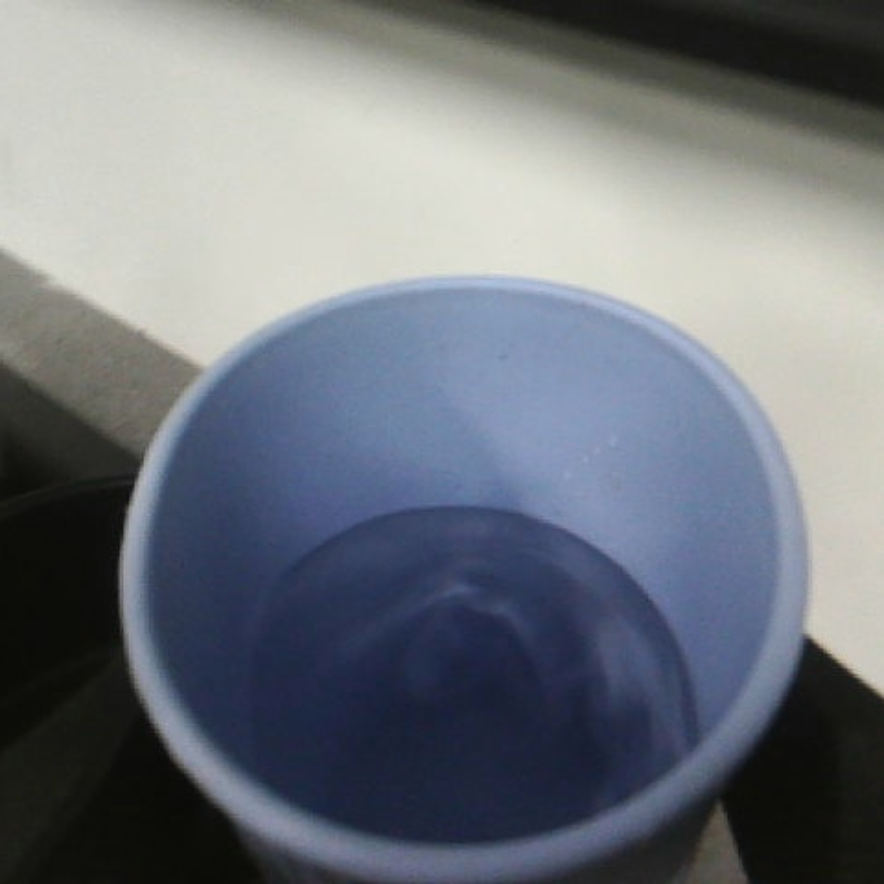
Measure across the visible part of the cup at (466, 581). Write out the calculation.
True size ≈ 6.8 cm
Edge pixels: (120, 581), (807, 581)
Size in the image = 807 − 120 = 687 px
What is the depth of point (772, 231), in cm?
38.6
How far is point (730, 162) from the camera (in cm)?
38.5
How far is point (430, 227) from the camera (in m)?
0.49
